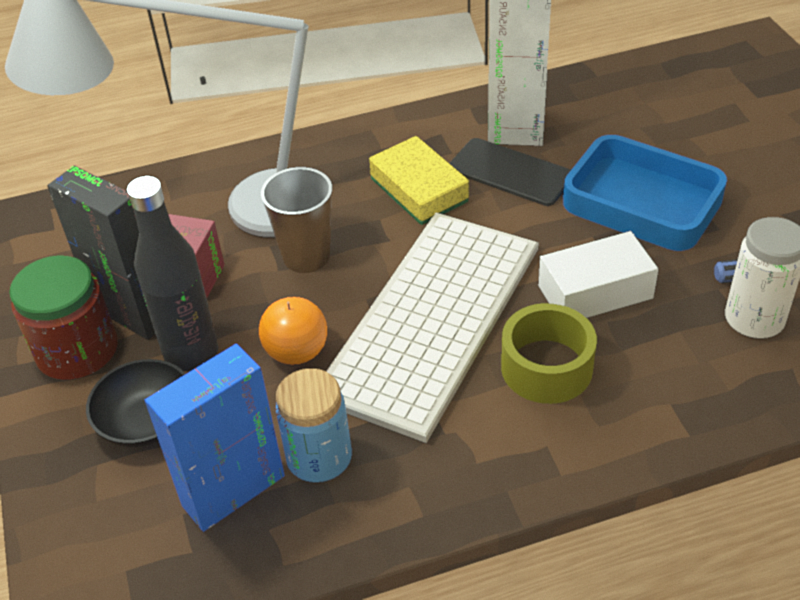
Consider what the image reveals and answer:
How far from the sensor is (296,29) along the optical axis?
114.0 cm

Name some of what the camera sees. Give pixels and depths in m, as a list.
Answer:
- box (104, 242): 1.092 m
- jar (765, 278): 1.075 m

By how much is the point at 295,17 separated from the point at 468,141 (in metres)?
1.872

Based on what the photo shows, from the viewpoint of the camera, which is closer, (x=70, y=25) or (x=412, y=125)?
(x=70, y=25)

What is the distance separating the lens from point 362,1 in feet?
10.381

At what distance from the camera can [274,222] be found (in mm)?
1188

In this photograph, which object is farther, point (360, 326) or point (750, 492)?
point (750, 492)

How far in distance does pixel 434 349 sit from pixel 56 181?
42.1cm

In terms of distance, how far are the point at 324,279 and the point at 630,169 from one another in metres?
0.409

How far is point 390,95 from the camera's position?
2.838 meters

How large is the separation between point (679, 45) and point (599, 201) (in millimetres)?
395

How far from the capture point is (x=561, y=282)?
1.148 m

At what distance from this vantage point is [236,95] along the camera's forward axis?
287.1 cm

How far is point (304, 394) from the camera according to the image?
3.242ft

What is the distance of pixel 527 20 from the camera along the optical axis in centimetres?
125.3

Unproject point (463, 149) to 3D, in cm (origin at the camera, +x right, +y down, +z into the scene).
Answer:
(8.0, -19.1, 137.2)

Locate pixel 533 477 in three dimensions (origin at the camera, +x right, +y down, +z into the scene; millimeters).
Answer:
(128, 170, 1037)

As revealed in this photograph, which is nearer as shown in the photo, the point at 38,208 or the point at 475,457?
the point at 475,457
